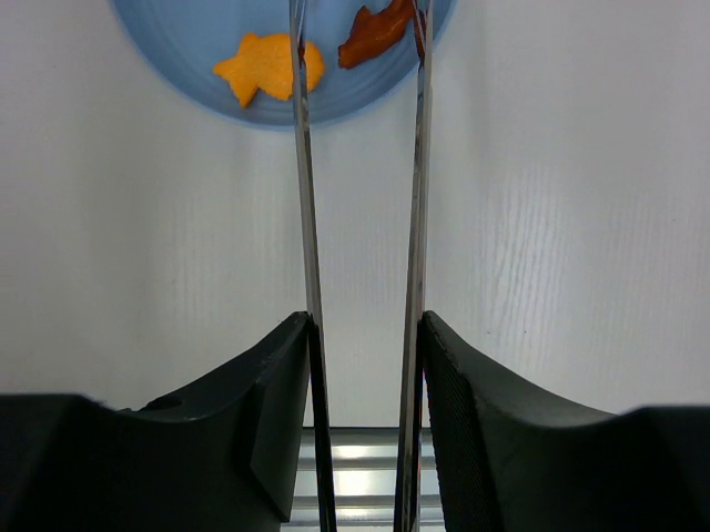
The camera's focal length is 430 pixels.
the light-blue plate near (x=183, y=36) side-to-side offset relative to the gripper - 10.7 cm left.
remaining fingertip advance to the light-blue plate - 18.4 cm.
